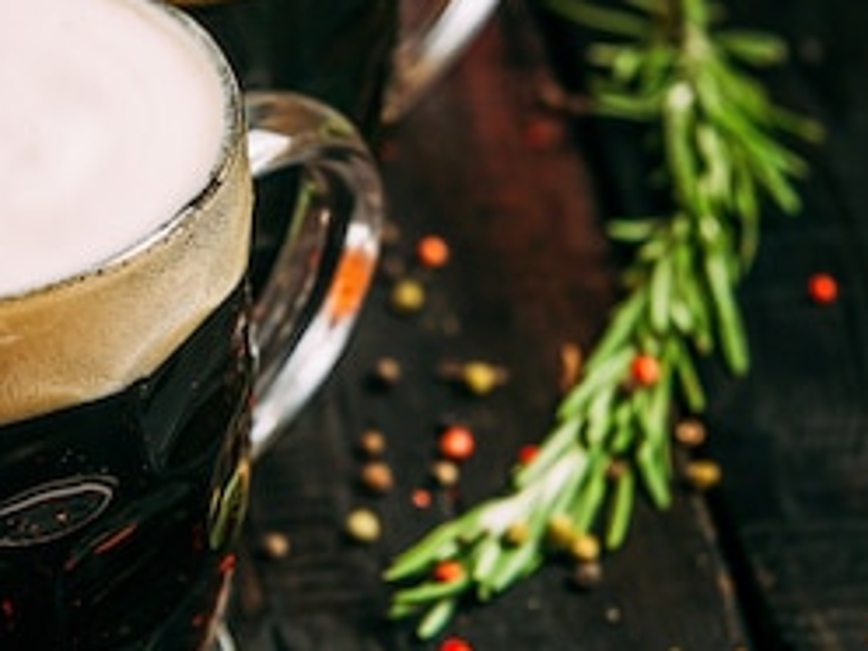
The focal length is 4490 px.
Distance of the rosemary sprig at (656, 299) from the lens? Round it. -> 85 centimeters.
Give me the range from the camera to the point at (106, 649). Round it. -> 71 centimeters.
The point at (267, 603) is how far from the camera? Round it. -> 80 centimeters.
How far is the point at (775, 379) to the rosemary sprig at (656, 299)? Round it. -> 3 centimeters.
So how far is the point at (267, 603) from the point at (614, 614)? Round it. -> 6 centimeters.
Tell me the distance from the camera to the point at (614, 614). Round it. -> 79 centimeters.
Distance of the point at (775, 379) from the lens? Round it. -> 85 centimeters.
